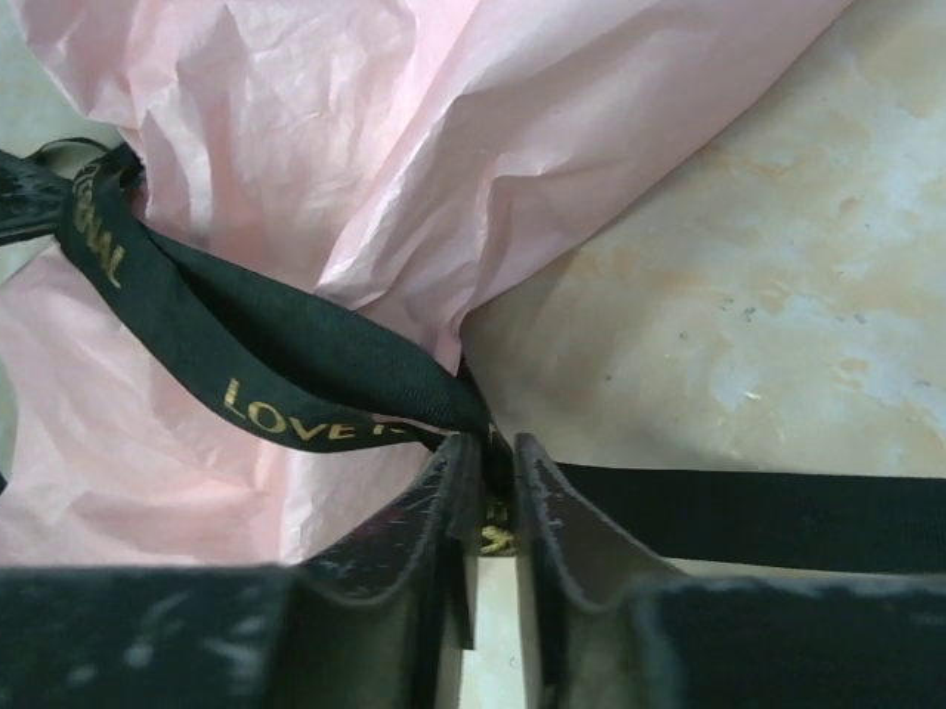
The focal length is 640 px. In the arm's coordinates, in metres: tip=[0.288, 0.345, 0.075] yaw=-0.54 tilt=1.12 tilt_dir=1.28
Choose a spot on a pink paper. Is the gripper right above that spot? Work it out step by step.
Pink paper: at (442, 121)
Where the gripper would land: (498, 447)
Error right in the picture ≈ 0.000 m
Error up in the picture ≈ 0.070 m
Picture right, in the arm's axes = (cos(yaw), sin(yaw)) = (cos(-0.54), sin(-0.54)) = (0.858, -0.514)
Picture up, in the arm's axes = (-sin(yaw), cos(yaw)) = (0.514, 0.858)
Move = error right × picture right + error up × picture up = 0.000 × (0.858, -0.514) + 0.070 × (0.514, 0.858) = (0.036, 0.060) m
Goal = tip + move = (0.288, 0.345) + (0.036, 0.060) = (0.324, 0.405) m
Distance to move = √(0.036² + 0.060²) = 0.070 m
Lined up (within 0.02 m)? 0.070 ≥ 0.02, so no
